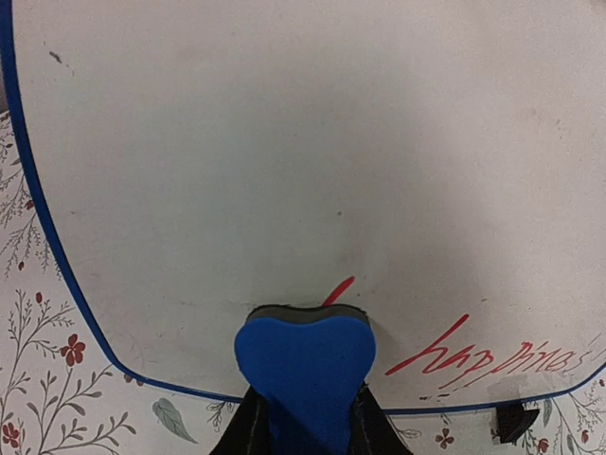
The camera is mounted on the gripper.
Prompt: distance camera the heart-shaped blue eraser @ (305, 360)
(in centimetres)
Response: about 7.9 centimetres

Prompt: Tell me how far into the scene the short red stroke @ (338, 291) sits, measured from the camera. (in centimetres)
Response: about 8.6 centimetres

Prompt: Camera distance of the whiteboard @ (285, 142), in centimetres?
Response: about 6.3 centimetres

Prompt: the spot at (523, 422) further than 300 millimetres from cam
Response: no

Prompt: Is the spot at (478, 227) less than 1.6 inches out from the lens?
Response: no

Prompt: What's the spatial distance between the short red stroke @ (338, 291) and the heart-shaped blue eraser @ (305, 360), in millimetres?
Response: about 21 millimetres

